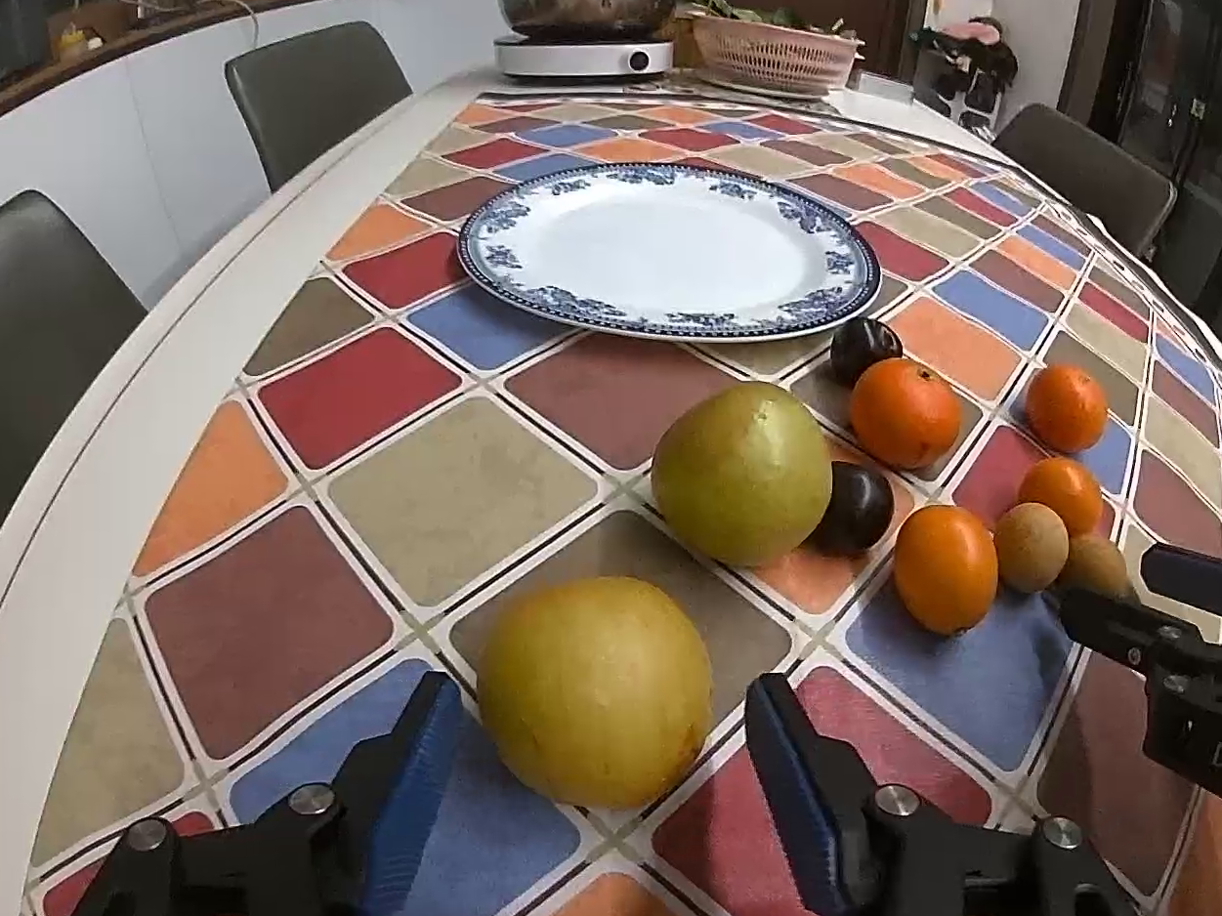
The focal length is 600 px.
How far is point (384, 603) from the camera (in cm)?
16.1
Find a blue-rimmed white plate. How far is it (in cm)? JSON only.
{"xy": [513, 274], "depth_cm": 25.3}
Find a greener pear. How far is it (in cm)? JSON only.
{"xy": [742, 475], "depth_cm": 13.9}
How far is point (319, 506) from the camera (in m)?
0.183
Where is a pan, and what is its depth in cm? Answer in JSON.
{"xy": [583, 30], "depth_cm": 56.5}
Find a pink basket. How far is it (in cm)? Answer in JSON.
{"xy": [772, 52], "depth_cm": 54.1}
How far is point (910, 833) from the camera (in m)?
0.066
